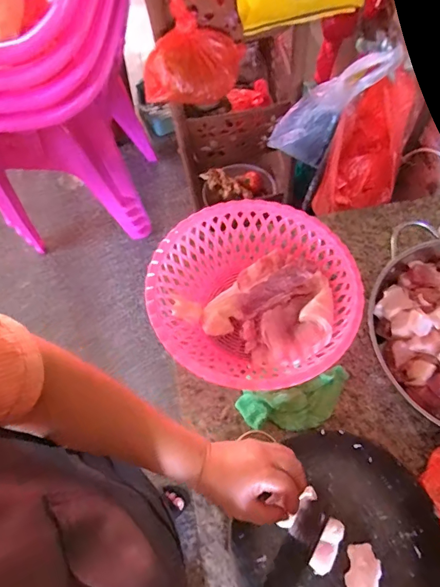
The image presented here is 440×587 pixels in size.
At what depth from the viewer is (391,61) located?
71.1 cm

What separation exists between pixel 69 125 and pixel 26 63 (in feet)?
1.074

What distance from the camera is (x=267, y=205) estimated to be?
0.676 m

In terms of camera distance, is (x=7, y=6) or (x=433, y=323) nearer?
(x=433, y=323)

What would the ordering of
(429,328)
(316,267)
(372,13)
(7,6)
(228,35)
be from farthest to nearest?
(372,13)
(7,6)
(228,35)
(316,267)
(429,328)

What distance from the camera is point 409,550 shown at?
499 mm

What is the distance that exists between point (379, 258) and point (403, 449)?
319 millimetres

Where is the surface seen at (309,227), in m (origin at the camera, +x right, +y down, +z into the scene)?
(0.144, -0.106, 0.667)

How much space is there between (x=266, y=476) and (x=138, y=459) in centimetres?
14.2

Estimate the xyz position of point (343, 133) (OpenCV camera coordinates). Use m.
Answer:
(0.250, -0.324, 0.835)

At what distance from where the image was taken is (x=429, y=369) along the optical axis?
22.62 inches

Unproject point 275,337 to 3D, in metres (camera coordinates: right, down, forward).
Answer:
(0.081, 0.065, 0.602)

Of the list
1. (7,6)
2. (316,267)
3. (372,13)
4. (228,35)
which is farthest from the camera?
(372,13)

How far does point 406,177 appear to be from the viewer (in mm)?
932

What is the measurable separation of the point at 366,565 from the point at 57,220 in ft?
5.105

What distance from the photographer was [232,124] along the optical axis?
0.954 metres

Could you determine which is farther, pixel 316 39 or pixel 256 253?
pixel 316 39

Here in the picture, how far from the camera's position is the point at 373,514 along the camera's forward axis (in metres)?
0.512

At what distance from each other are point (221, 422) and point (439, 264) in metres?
0.427

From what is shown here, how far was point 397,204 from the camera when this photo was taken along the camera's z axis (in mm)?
788

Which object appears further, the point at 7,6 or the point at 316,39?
the point at 316,39

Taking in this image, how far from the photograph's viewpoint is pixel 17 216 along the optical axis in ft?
4.727

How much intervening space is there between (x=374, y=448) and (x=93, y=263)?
1282 millimetres
